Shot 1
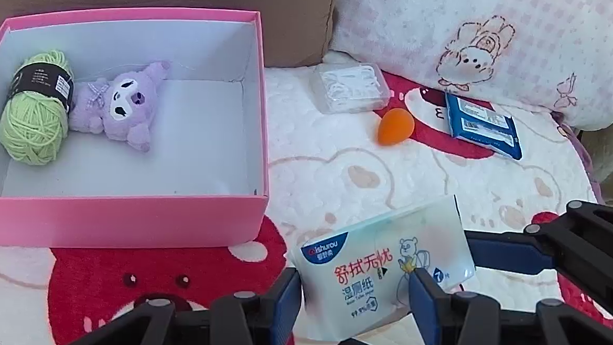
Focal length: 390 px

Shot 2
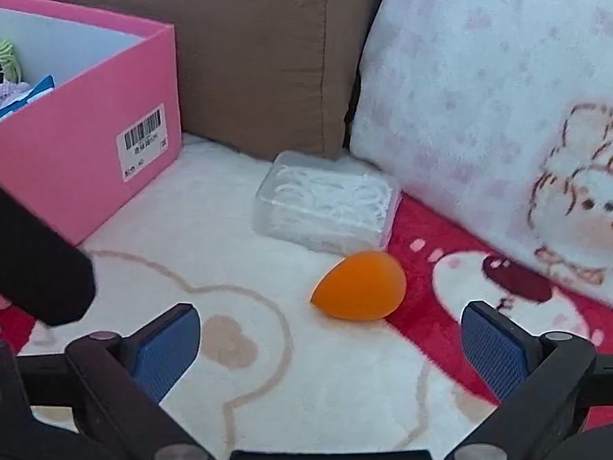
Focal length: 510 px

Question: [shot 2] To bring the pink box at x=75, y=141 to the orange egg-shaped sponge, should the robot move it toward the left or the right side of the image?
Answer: right

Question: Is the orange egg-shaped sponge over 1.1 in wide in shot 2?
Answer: yes

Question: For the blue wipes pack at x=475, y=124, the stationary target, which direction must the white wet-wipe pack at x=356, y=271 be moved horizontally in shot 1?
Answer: right

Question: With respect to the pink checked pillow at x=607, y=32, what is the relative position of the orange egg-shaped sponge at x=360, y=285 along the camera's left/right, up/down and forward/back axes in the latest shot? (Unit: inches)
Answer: left 5.8, down 5.7 and forward 0.8

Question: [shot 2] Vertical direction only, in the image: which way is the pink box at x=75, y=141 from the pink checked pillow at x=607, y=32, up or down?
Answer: down

